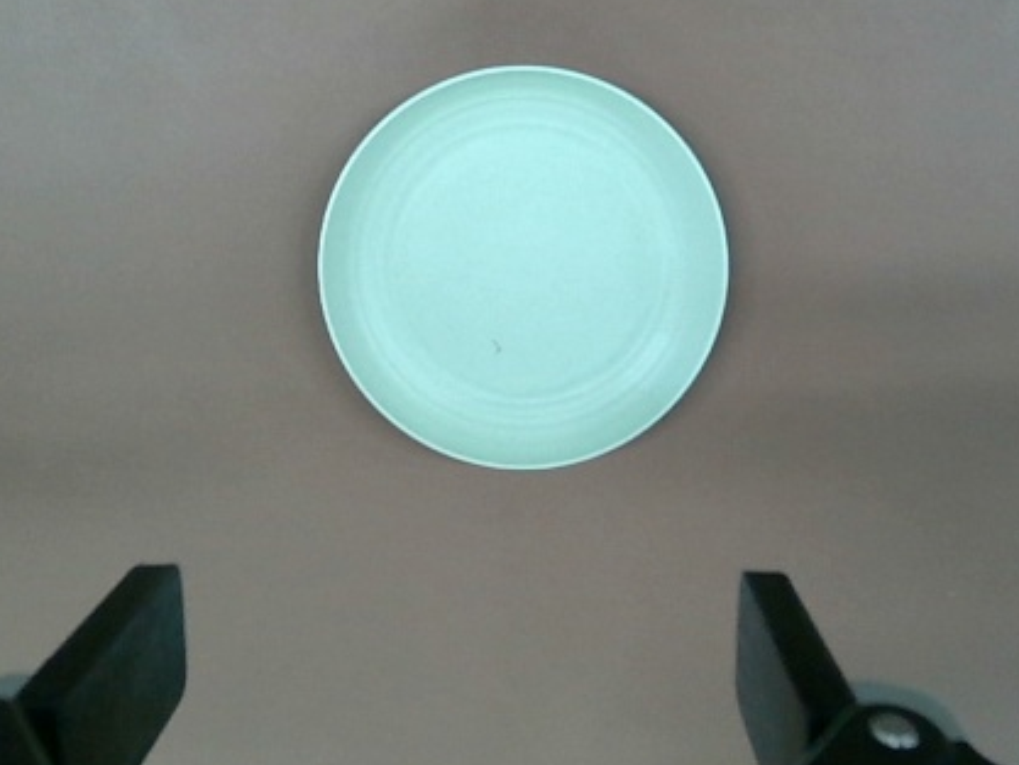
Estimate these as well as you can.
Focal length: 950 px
How wide is the plate located at 521,238, so I know how far to open the claw?
A. 8.9 inches
B. 5.7 inches
C. 13.7 inches
D. 21.2 inches
-> A.
How much distance separates the camera from the plate located at 521,238?
A. 11.2 inches
B. 5.9 inches
C. 21.1 inches
D. 3.1 inches
-> C.
